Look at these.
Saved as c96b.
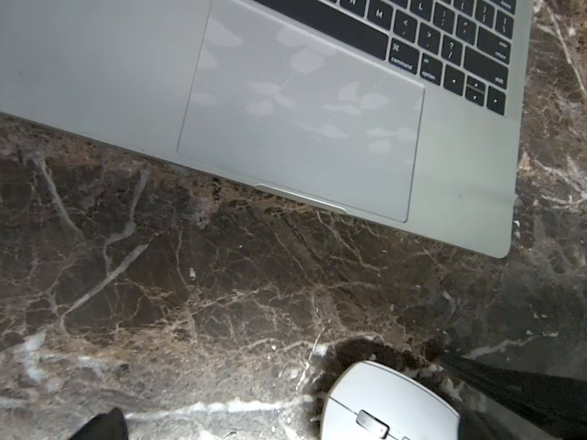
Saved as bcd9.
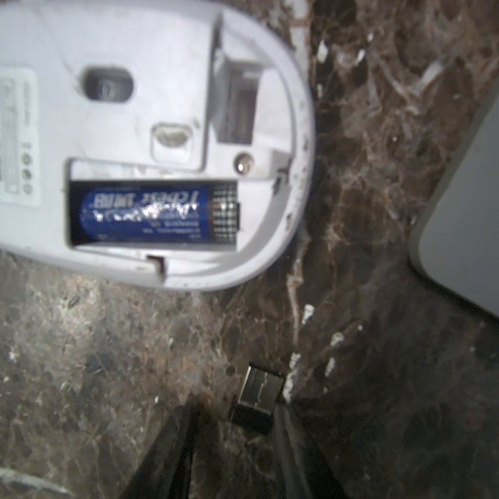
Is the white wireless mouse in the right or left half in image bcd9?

left

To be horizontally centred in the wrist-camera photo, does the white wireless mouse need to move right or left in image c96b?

left

